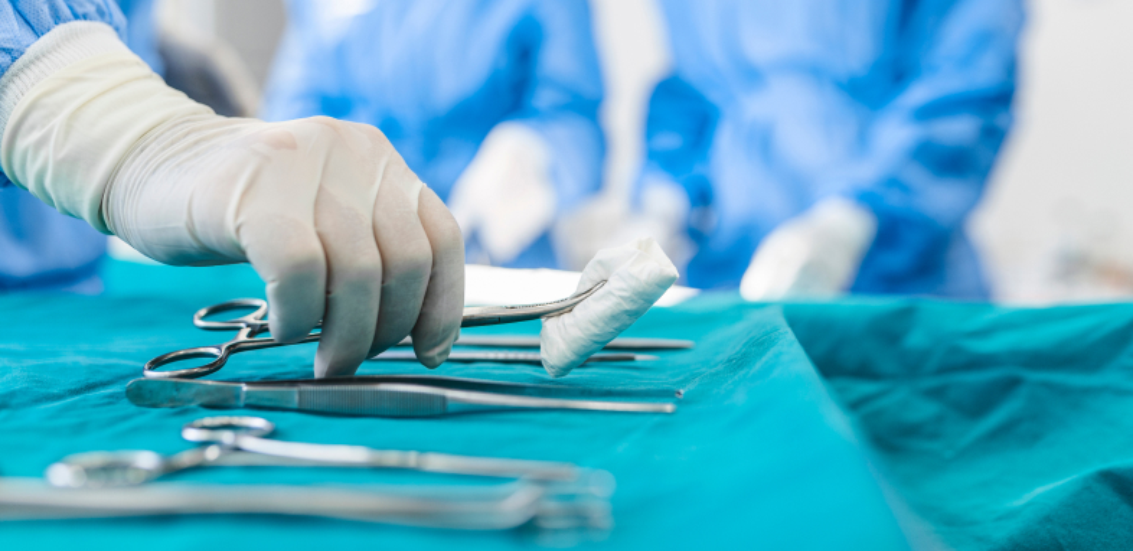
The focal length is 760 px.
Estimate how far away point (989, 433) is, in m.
0.401
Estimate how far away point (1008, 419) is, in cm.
40.4
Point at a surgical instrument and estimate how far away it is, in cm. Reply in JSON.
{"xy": [271, 450], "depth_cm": 22.8}
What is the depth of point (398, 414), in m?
0.275
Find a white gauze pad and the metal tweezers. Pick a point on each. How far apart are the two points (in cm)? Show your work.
White gauze pad: pixel (607, 303), depth ≈ 30.8 cm
Metal tweezers: pixel (389, 397), depth ≈ 27.3 cm
Gap across the image ≈ 8.7 cm
Depth gap = 30.8 − 27.3 = 3.5 cm
Distance = √(gap across the image² + depth gap²) = √(8.7² + 3.5²) = 9.4 cm
